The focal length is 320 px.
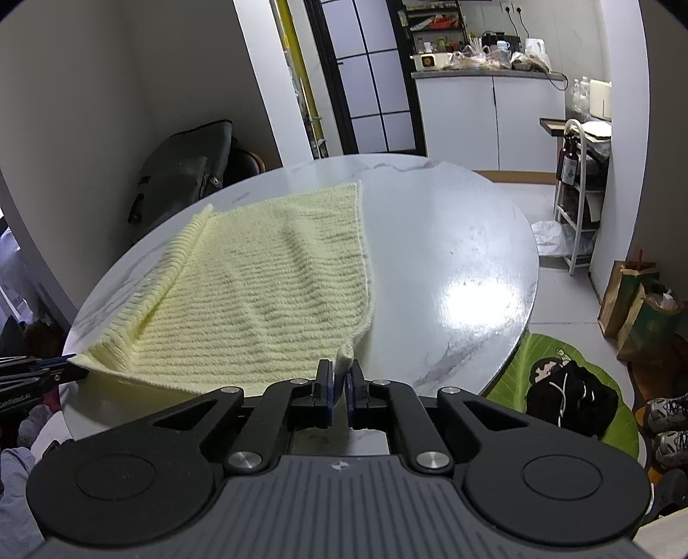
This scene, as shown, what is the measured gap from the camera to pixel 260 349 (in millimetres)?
210

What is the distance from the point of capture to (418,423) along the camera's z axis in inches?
2.79

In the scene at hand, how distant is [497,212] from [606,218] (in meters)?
1.056

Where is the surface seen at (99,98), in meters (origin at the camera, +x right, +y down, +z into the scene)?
(-0.794, -0.631, 0.670)

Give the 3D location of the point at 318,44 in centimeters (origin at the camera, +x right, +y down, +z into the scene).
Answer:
(-17.7, -193.1, 195.4)

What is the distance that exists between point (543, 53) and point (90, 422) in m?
2.421

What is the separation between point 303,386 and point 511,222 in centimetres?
26.4

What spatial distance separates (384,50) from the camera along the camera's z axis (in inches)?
75.68

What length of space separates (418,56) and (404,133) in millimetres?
813

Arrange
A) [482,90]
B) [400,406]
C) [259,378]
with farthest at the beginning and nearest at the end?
[482,90] → [259,378] → [400,406]

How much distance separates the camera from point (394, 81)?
2.083 meters

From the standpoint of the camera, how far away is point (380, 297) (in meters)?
0.227

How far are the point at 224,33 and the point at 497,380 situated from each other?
3.460 feet

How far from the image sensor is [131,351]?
234mm

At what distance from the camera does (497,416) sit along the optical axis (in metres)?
0.072

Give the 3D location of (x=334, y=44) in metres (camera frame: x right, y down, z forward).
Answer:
(-0.053, -1.951, 1.967)

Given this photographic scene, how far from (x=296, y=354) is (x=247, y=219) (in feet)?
0.842

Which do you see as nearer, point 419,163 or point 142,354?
point 142,354

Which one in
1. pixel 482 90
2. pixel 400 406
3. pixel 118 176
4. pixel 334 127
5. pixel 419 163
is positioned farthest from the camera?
pixel 334 127

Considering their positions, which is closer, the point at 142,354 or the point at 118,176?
the point at 142,354

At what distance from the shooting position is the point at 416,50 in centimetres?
175.0

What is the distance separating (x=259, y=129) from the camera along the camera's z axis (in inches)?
34.51

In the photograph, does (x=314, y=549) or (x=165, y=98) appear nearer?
(x=314, y=549)
